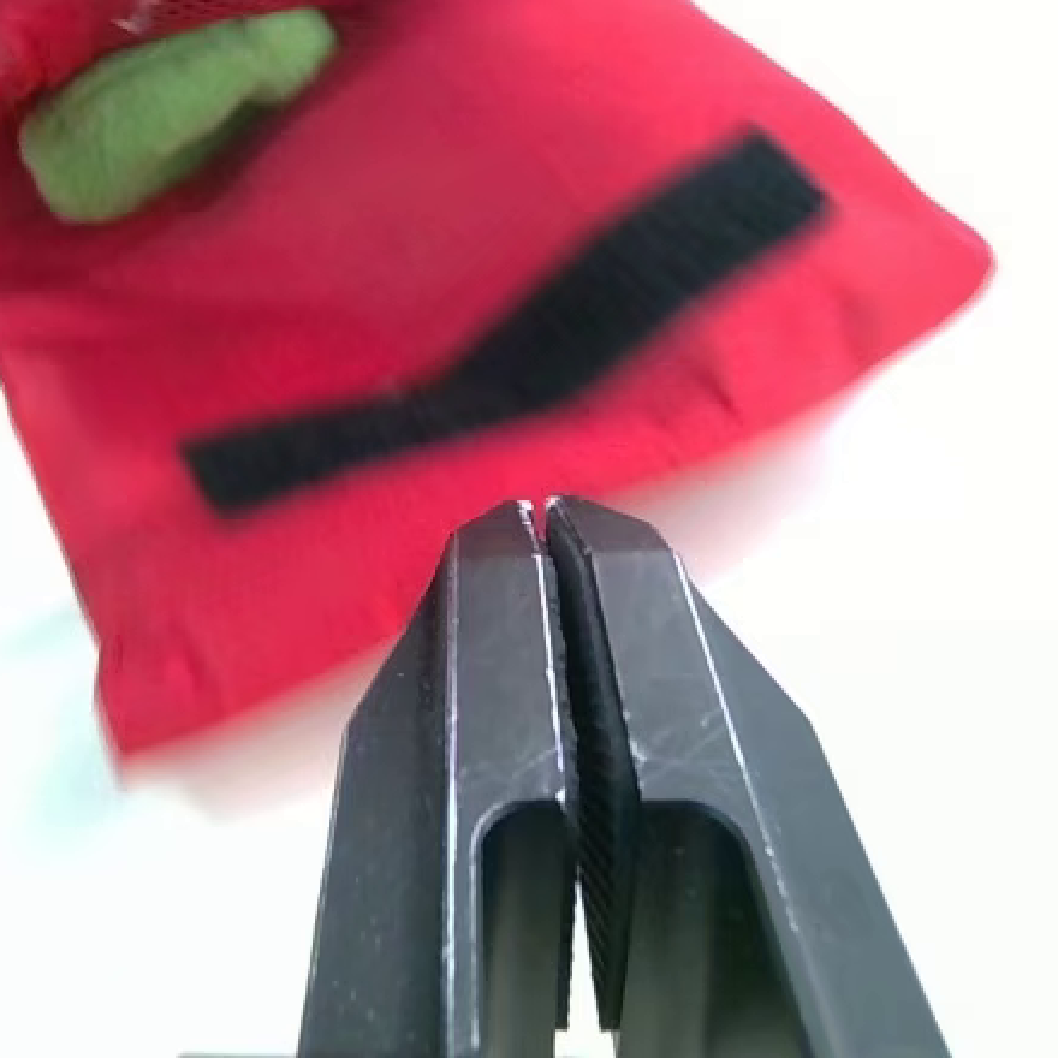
**Question:** Set the gripper width for the green plush toy: how wide is it? (Unit: centimetres) No need to be exact.
**Answer:** Roughly 2 centimeters

**Question:** What's the end-to-end length of the green plush toy? (Unit: centimetres) No need to be exact.
**Answer:** Roughly 6 centimeters

**Question:** Estimate depth: the green plush toy. (Unit: centimetres) No need to be exact.
**Answer:** Roughly 16 centimeters

